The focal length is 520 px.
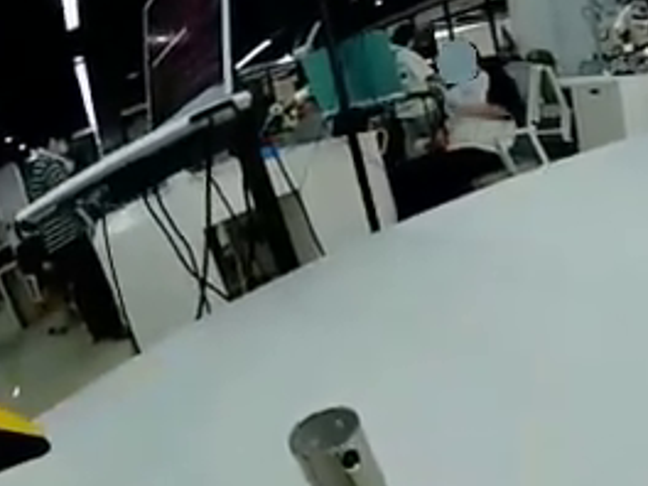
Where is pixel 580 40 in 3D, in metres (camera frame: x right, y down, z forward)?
(2.606, -2.389, 4.938)

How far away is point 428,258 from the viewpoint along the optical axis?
41.8 cm

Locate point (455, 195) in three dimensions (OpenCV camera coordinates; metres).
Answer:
(0.567, -0.220, 2.241)

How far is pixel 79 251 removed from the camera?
10.307 ft

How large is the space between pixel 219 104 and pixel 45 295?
13.631 ft

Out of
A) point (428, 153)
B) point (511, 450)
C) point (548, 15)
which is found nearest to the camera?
point (511, 450)

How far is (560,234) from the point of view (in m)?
0.389

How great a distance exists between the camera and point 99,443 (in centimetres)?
30.0

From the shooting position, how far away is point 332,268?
470 millimetres

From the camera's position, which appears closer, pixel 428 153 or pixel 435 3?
pixel 428 153

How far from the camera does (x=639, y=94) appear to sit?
2.808m

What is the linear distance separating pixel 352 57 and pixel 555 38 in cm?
460.6

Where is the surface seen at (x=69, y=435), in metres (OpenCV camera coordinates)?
(-0.192, 0.123, 0.327)

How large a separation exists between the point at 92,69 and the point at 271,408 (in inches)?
200.07

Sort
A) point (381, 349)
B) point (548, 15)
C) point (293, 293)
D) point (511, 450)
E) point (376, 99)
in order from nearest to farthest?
point (511, 450) → point (381, 349) → point (293, 293) → point (376, 99) → point (548, 15)

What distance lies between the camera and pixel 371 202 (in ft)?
5.975

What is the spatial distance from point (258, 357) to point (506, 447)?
7.73 inches

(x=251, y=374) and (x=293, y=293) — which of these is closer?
(x=251, y=374)

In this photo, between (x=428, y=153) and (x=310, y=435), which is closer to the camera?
(x=310, y=435)

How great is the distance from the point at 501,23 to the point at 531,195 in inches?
228.75

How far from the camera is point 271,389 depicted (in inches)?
11.47

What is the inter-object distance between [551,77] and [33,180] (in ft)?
11.329

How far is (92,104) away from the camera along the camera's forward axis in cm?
453.3
